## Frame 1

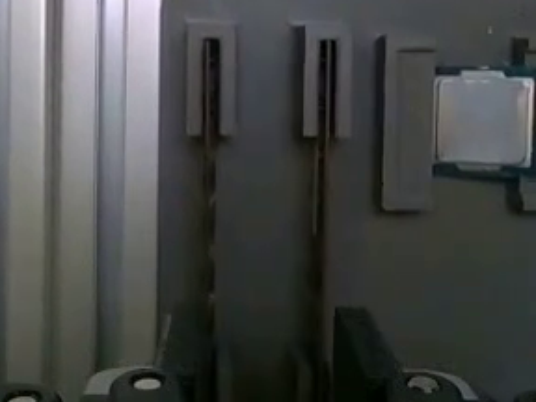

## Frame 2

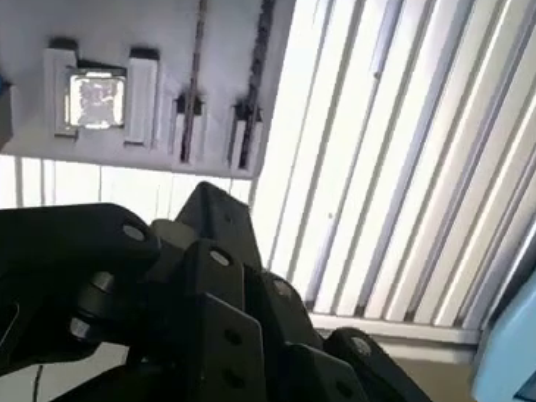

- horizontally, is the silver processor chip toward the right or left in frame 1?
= right
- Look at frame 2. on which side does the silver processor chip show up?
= left
